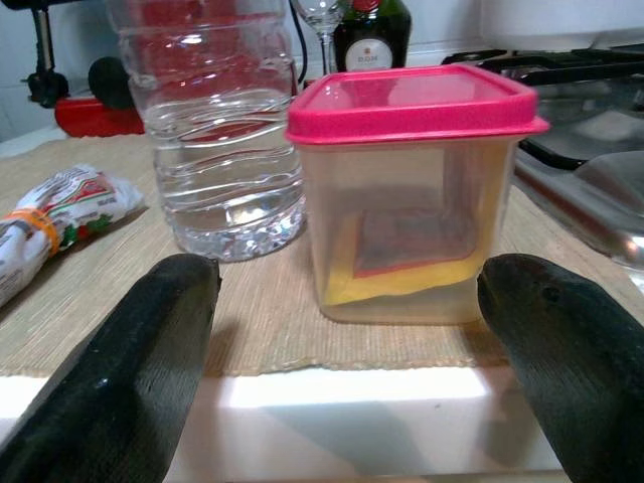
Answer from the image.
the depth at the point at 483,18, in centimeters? Estimated at 41.7 centimeters.
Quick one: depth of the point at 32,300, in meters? Its depth is about 0.158 meters.
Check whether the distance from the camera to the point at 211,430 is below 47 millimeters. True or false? False
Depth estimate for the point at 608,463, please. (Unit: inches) Close to 2.4 inches.
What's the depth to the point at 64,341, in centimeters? It's 13.5 centimeters away.
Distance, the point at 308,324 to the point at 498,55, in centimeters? My estimate is 41.6 centimeters.
